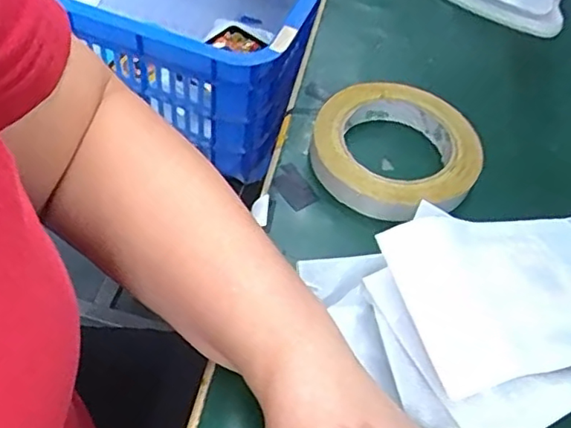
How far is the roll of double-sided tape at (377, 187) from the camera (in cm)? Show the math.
Edge pixels: (308, 151), (483, 151)
Physical size ≈ 12.3 cm
Size in the image = 483 − 308 = 175 px
Focal length ≈ 590 px
Depth = focal length × physical size / size in the image = 590 × 12.3 / 175 = 41.5 cm
